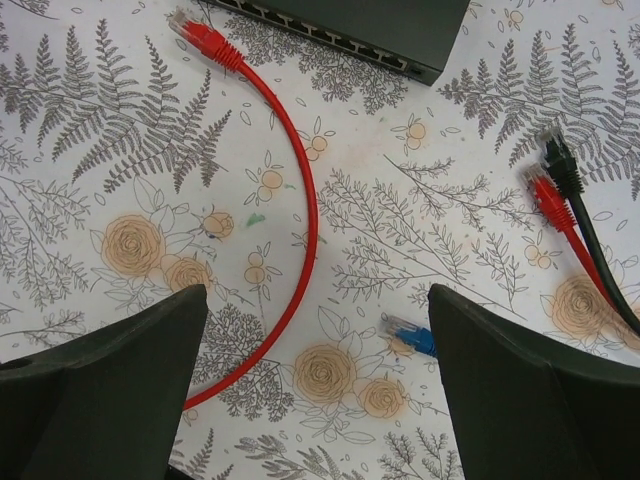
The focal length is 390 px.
1. To have a horizontal scan of the image reach the blue plug at pixel column 405, row 332 before the red plug at pixel column 205, row 39, should it begin at the left or right edge?
right
2. The arm must reach the black plug at pixel column 555, row 155, starting from the blue plug at pixel column 405, row 332; which direction across the image is that, left or right?
right
3. After rotating this photo by 360 degrees, is the black plug at pixel column 555, row 155 to the right or left of the red plug at pixel column 205, row 39?
right
4. With y growing downward, would a filter keeping objects whose y is greater than the y of the red plug at pixel column 205, row 39 keep the blue plug at pixel column 405, row 332?
yes
